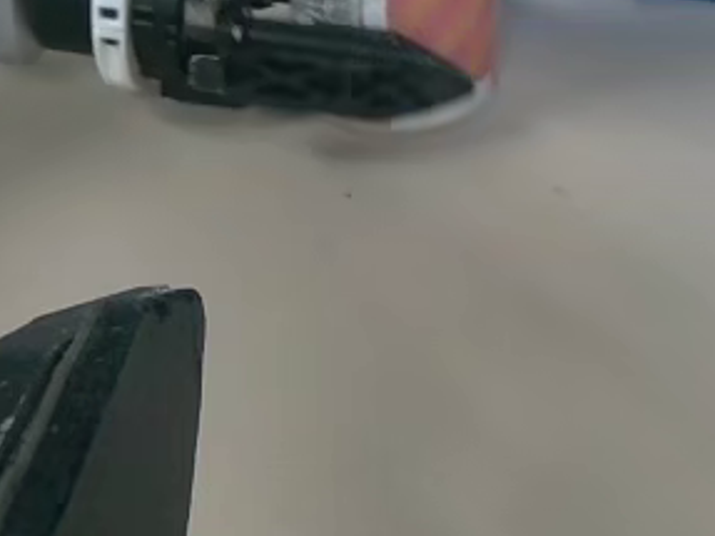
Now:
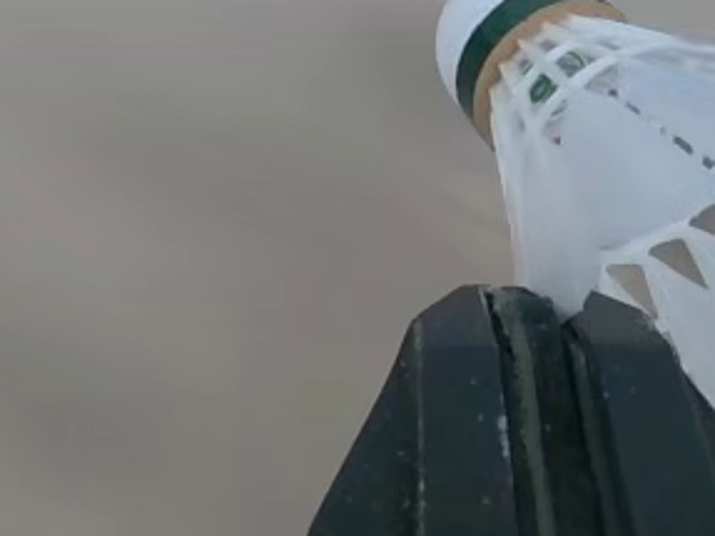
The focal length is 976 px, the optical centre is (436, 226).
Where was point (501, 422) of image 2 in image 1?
on the gripper
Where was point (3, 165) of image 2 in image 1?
[638, 267]
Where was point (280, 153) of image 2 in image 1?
out of view
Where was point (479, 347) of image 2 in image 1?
on the gripper
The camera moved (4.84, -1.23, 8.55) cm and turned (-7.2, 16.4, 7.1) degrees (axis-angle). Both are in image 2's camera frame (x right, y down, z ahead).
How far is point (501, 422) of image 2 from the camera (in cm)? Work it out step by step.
Same point in image 1: it moves with the camera, so can't triangulate
Estimated depth ≈ 6.8 cm
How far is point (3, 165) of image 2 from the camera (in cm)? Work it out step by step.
Same point in image 1: (638, 267)
Lens distortion: small
Corrected for the turn = (638, 267) rotated by (7.2, -16.4, -7.1) degrees = (352, 136)
Parallax in x = 352 − 3 = 349 px
Pixels from centre = 352 − 436 = -84 px
Depth = (focal length × move right − pixels from centre × move ahead) / parallax = (976 × 4.84 − (-84) × 8.55) / 349 = (4723.84 − (-718.2)) / 349 = 5442.04 / 349 = 15.6 cm
